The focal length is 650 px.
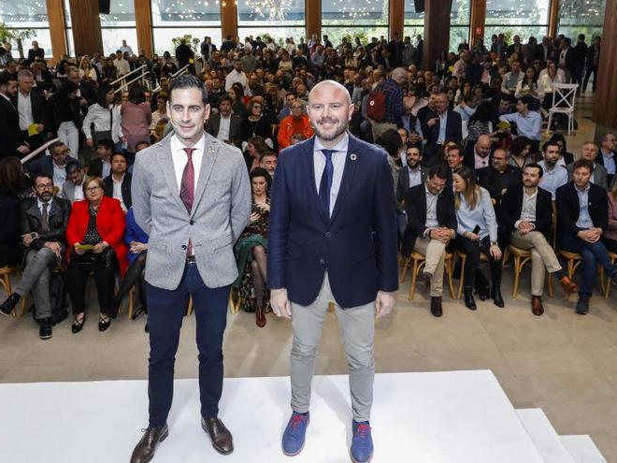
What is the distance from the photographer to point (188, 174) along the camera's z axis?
2.46m

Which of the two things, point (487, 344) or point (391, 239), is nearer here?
point (391, 239)

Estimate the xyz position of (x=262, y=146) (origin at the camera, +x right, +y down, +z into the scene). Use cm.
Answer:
(-45, -84, 637)

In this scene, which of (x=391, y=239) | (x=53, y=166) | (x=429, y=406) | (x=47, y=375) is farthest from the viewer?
(x=53, y=166)

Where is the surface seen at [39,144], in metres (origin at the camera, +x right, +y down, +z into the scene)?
(-3.26, -1.05, 7.93)

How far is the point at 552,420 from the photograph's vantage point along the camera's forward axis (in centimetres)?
360

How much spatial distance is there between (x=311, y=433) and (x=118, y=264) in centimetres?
270

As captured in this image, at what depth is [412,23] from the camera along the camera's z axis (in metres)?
20.9

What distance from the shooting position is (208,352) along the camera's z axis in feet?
8.64

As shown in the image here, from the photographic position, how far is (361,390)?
258cm

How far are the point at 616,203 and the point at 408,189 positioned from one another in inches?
66.4

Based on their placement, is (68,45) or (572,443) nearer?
(572,443)

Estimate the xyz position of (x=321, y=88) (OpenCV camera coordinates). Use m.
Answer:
(0.04, -0.50, 2.25)

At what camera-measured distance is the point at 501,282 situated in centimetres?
552

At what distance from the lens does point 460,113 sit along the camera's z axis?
26.1 ft

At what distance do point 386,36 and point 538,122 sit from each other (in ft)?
45.3

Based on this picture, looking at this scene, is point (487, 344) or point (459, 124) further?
point (459, 124)

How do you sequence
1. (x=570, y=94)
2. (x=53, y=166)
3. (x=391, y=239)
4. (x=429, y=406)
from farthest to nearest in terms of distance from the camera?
(x=570, y=94)
(x=53, y=166)
(x=429, y=406)
(x=391, y=239)

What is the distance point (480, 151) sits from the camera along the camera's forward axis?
6.47 meters

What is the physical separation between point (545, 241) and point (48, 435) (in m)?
3.88

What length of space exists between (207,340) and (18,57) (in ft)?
68.0

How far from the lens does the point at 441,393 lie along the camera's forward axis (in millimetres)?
3014

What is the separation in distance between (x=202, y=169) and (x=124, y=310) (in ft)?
9.72
